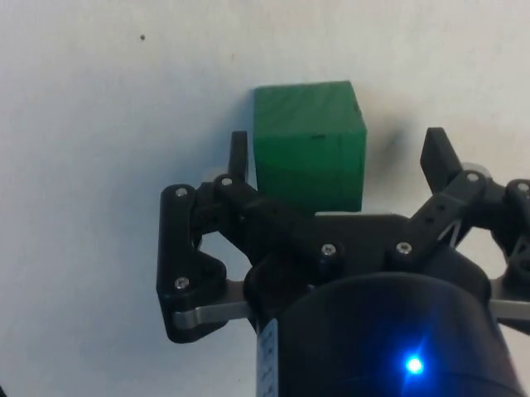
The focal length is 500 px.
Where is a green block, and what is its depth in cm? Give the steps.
Pixel: (310, 128)
Endpoints: (254, 151), (365, 145)
Size in pixels = √((365 − 254)² + (151 − 145)²) = 111 px
Actual size ≈ 4.8 cm
Distance from the camera = focal length × actual size ÷ size in pixels = 500 × 4.8 ÷ 111 = 21.6 cm
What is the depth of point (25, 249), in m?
0.325
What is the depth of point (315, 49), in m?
0.242
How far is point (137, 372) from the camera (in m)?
0.409
